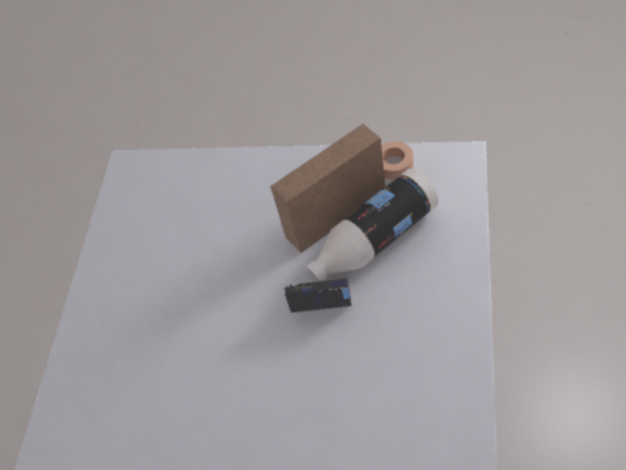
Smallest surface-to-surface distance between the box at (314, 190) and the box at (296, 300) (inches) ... 3.1
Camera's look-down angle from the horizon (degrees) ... 53
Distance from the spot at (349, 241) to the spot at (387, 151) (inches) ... 8.0
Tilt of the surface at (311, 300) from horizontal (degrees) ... 90
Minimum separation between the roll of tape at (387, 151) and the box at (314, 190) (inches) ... 0.6
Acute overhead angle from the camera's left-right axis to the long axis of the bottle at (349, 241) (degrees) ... 40
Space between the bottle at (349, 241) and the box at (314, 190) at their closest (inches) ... 0.7
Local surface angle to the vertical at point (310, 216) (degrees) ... 0
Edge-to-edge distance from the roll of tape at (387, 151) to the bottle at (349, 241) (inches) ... 1.0
